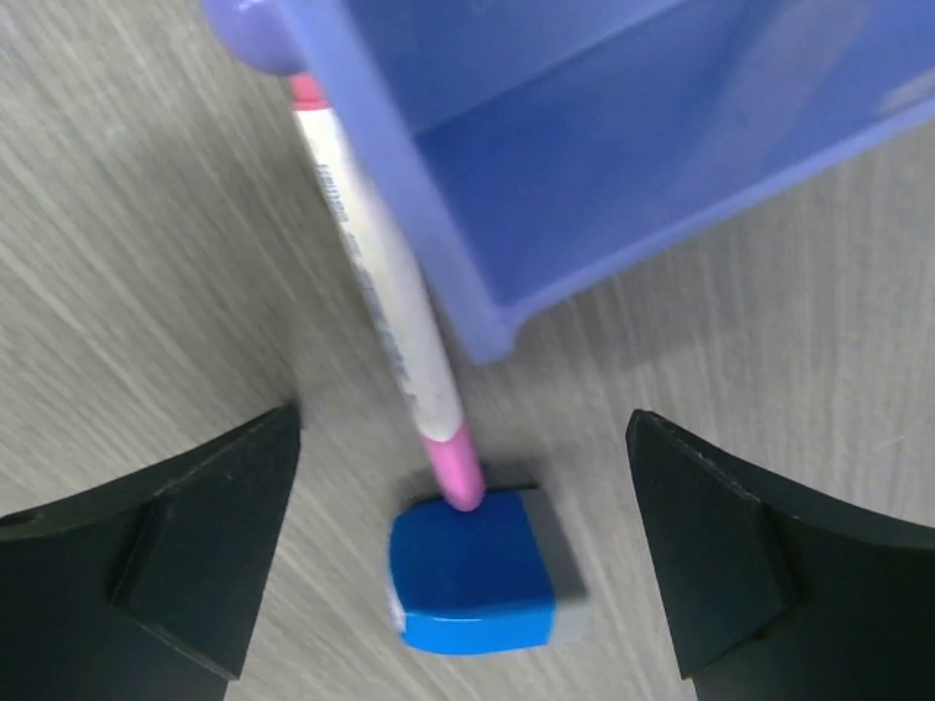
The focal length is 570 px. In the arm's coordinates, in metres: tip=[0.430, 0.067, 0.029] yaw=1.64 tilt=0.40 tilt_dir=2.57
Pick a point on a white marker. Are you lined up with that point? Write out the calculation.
White marker: at (382, 256)
Going straight down, the gripper lands at: (457, 414)
Offset right in the image ≈ -0.016 m
Offset up in the image ≈ 0.045 m
Image right, in the arm's axes = (cos(yaw), sin(yaw)) = (cos(1.64), sin(1.64)) = (-0.069, 0.998)
Image up, in the arm's axes = (-sin(yaw), cos(yaw)) = (-0.998, -0.069)
Move = offset right × image right + offset up × image up = -0.016 × (-0.069, 0.998) + 0.045 × (-0.998, -0.069) = (-0.044, -0.019) m
Goal = tip + move = (0.430, 0.067) + (-0.044, -0.019) = (0.386, 0.048) m
Distance to move = √((-0.044)² + (-0.019)²) = 0.048 m
Lined up (within 0.02 m)? 0.048 ≥ 0.02, so no
